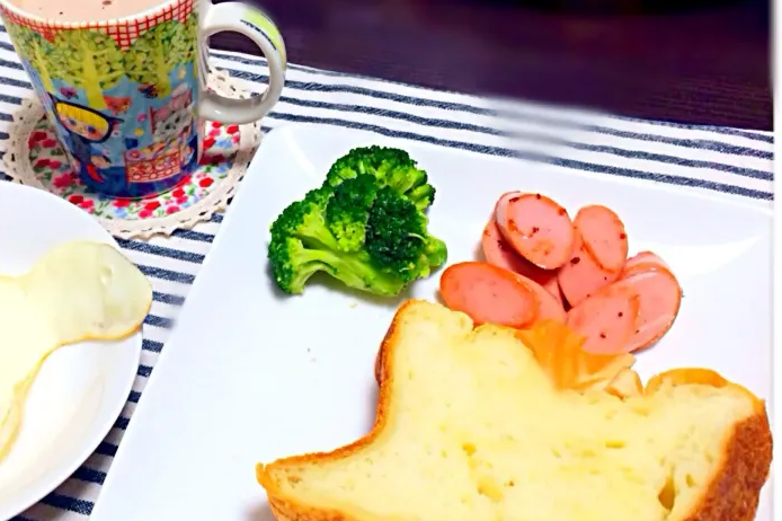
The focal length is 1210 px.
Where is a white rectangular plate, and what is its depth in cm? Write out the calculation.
Pixel: (328, 399)
Edge pixels: (97, 506), (767, 326)
Apparent span = √((767 - 97)² + (506 - 326)²) = 694 px
True span ≈ 21.1 cm
Distance = focal length · true span / apparent span = 1210 · 21.1 / 694 = 36.8 cm
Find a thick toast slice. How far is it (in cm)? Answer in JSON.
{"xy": [536, 500], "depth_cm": 33.0}
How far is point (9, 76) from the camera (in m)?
0.490
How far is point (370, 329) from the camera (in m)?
0.390
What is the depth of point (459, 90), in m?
0.464
